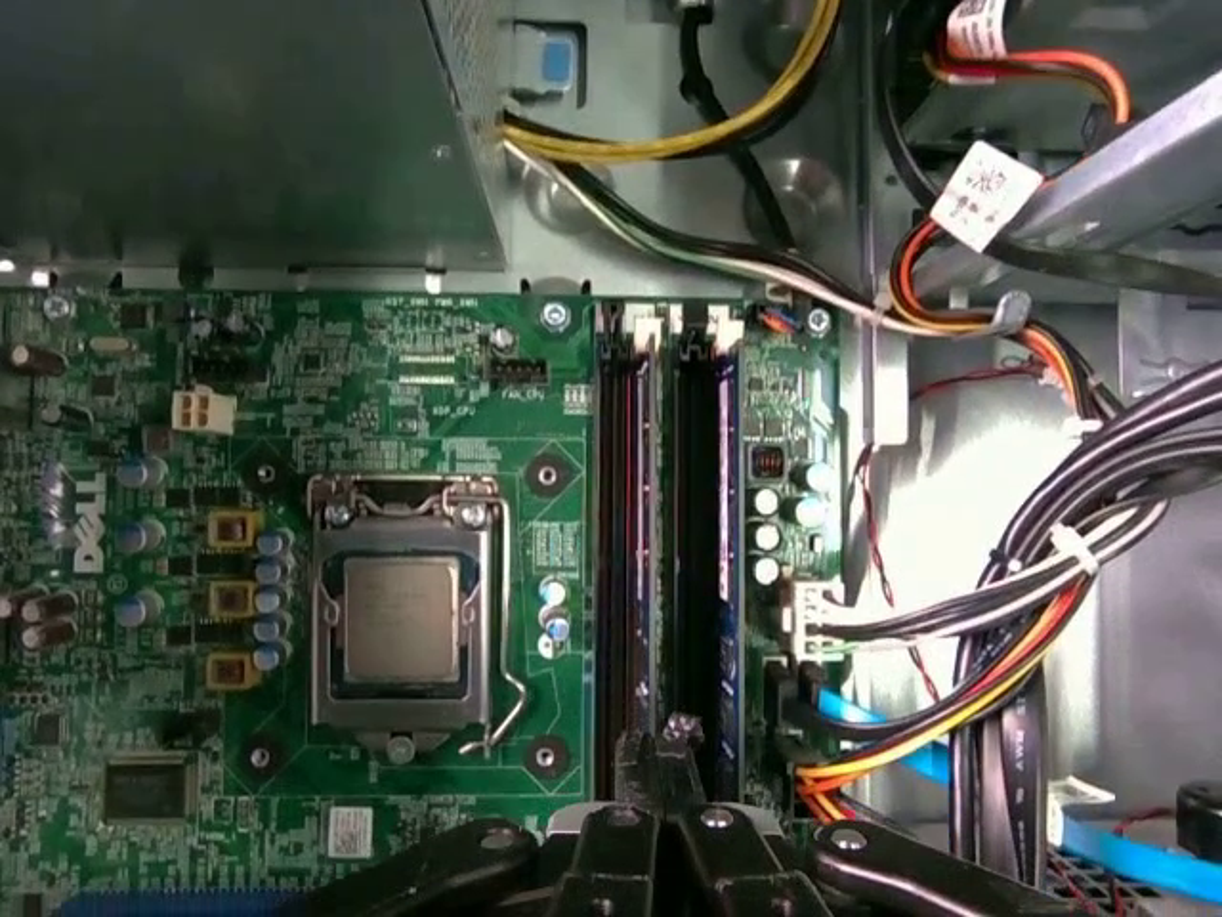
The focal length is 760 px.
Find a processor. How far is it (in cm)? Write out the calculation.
Location: (403, 619)
Opposite edges: (400, 556), (400, 684)
Span in pixels = 684 - 556 = 128 px
Physical span ≈ 3.3 cm
Depth = focal length · physical span / span in pixels = 760 · 3.3 / 128 = 19.6 cm
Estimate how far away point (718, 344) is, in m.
0.192
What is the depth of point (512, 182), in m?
0.217
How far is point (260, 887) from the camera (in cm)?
19.7
